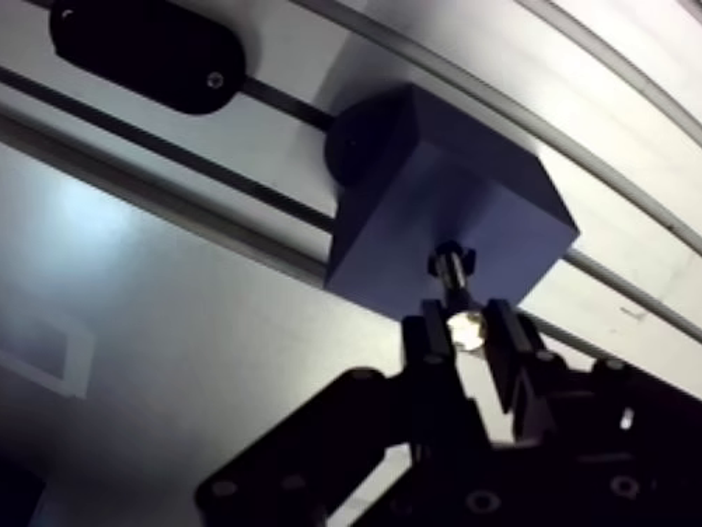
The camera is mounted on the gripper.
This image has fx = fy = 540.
- lens-to-blue block near (x=440, y=196) distance (millimeters): 190
- viewer distance to the surface at (x=573, y=285) (millimeters): 295
- the surface at (x=507, y=367) distance from viewpoint (millimeters): 145
- excess range of the surface at (x=620, y=309) relative to the surface at (x=430, y=140) (millimeters): 120
- the surface at (x=313, y=255) depth from viewpoint (millimeters): 295
- the surface at (x=380, y=341) depth from viewpoint (millimeters): 315
- the surface at (x=294, y=374) distance to camera (millimeters): 336
